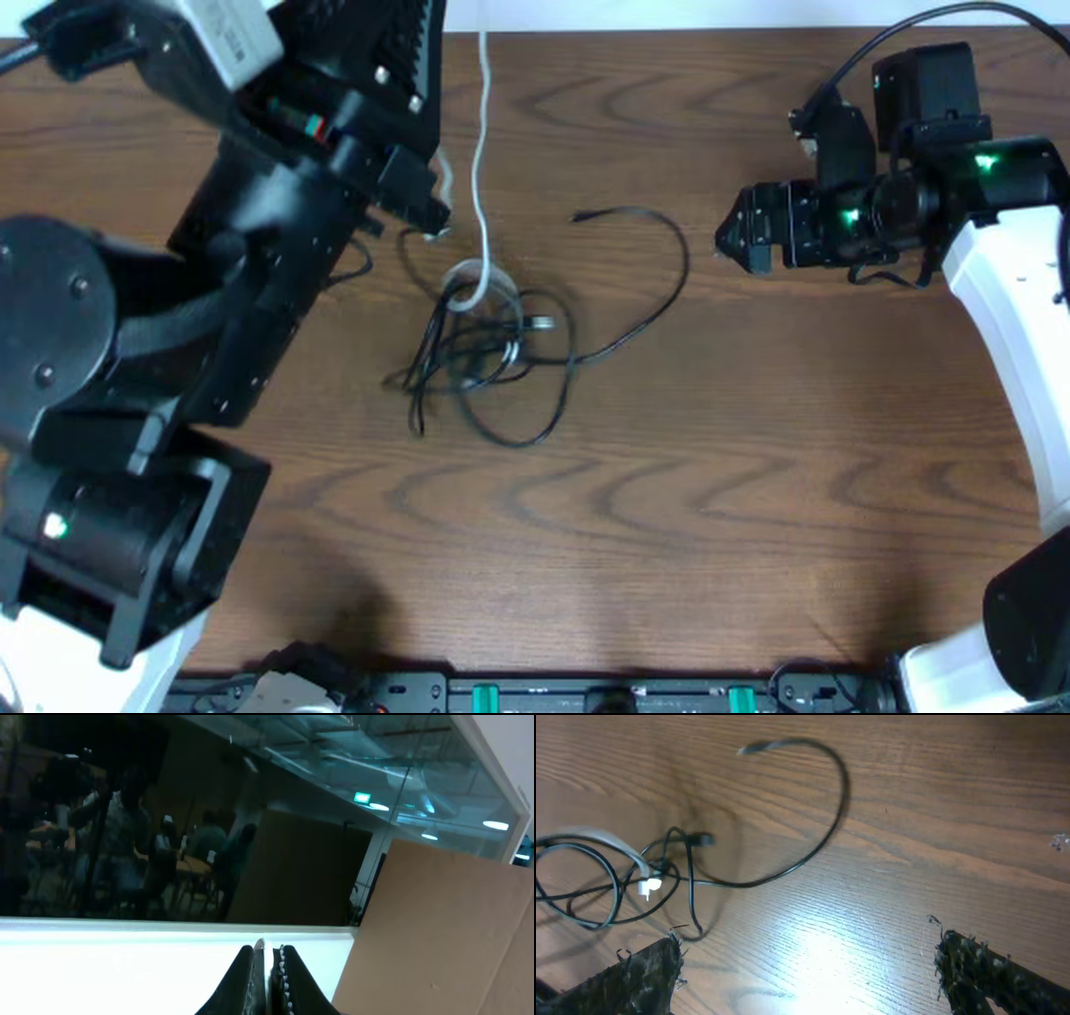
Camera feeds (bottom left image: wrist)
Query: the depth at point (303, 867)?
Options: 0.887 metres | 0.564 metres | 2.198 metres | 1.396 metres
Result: 0.887 metres
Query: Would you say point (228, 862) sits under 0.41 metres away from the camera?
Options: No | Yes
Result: No
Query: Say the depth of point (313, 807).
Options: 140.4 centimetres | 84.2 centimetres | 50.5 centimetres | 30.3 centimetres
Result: 84.2 centimetres
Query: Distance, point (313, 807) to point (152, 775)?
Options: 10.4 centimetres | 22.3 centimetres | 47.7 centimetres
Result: 47.7 centimetres
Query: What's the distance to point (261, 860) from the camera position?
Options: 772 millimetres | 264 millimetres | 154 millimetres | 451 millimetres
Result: 772 millimetres
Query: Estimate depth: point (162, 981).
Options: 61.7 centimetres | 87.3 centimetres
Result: 61.7 centimetres
